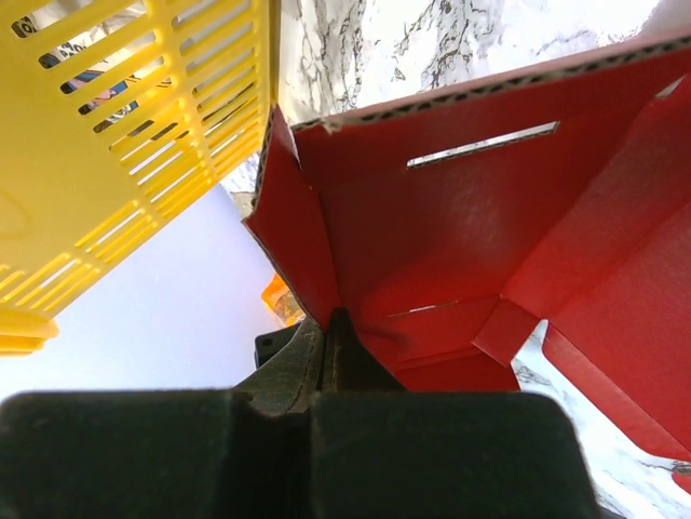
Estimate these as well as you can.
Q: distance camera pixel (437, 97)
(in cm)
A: about 7.7 centimeters
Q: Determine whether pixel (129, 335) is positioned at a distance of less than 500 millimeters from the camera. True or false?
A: false
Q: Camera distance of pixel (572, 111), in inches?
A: about 3.3 inches
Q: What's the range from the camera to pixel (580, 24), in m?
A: about 0.106 meters
